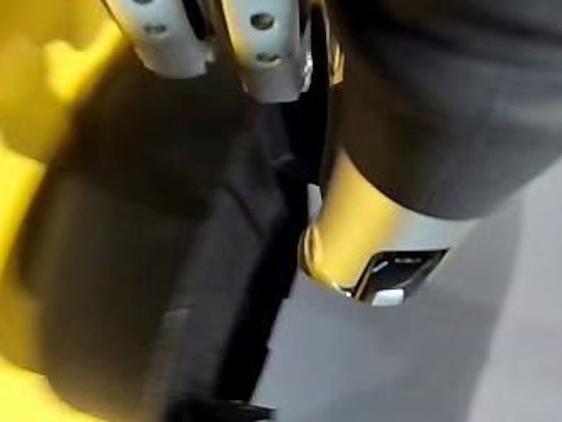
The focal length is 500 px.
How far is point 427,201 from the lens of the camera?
0.295 ft

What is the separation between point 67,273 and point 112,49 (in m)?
0.063

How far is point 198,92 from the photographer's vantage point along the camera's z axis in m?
0.144

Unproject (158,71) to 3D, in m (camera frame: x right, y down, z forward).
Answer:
(-0.028, -0.033, 0.120)

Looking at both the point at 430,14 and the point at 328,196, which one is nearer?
the point at 430,14

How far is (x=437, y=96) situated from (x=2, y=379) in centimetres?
15.3

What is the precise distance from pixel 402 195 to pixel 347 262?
0.035m

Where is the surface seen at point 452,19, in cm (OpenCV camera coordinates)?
(2.1, -2.4, 5.9)

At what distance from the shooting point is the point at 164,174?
128mm

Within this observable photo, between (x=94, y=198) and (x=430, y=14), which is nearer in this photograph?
(x=430, y=14)

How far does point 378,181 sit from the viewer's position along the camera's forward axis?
0.293 feet

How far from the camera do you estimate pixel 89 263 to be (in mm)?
128

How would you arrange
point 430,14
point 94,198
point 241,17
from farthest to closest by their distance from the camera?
point 94,198, point 241,17, point 430,14

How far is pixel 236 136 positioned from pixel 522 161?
0.079 m

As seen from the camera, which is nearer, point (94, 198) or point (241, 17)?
point (241, 17)

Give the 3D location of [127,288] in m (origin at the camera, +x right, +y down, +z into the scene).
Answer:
(-0.036, 0.018, 0.127)

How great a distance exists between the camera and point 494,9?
2.16 inches

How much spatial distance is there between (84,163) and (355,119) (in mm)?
79

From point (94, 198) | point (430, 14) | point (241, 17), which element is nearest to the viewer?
point (430, 14)

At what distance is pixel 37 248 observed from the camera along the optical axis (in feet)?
0.437

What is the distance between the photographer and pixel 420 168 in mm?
81

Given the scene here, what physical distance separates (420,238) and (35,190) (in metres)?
0.094

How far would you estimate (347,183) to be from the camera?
98mm
